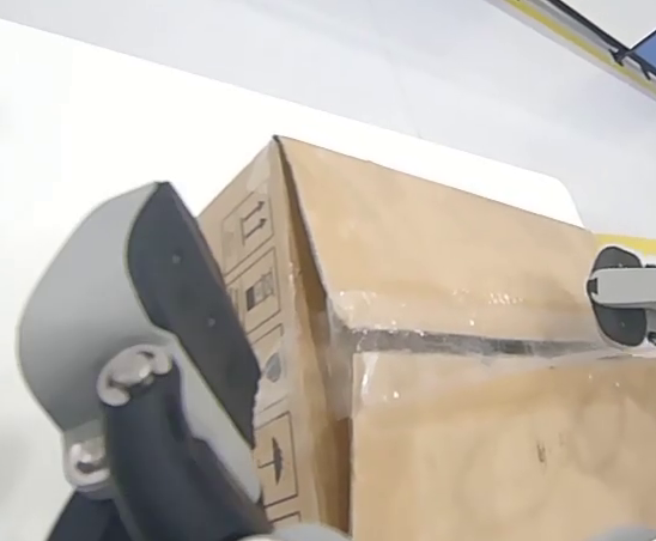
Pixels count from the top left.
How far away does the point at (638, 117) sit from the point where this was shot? 366.8 centimeters.
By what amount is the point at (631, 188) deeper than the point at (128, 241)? 290.9 centimeters.
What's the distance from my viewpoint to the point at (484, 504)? 26.5 centimeters.
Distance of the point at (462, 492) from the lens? 26.0 centimeters.
